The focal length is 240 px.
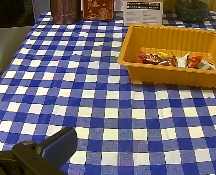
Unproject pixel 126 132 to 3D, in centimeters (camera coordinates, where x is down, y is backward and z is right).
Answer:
(8.5, -43.9, 3.3)

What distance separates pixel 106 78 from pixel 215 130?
0.282 metres

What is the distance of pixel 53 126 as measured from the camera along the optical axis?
449 millimetres

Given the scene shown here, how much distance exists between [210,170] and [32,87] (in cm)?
42.2

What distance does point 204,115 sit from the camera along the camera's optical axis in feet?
1.498

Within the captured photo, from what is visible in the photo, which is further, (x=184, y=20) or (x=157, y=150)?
(x=184, y=20)

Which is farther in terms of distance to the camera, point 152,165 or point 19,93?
point 19,93

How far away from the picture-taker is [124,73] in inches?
22.97

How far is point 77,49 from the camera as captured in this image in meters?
0.669

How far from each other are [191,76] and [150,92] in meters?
0.099

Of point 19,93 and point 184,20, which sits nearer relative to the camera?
point 19,93

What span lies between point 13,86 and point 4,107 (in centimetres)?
7.2

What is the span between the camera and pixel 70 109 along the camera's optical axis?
485 mm

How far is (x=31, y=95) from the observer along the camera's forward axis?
1.694 ft

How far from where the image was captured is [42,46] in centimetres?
68.7

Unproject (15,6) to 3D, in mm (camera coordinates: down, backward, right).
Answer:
(-351, -958, -430)

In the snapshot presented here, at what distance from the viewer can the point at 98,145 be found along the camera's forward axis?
1.357 ft
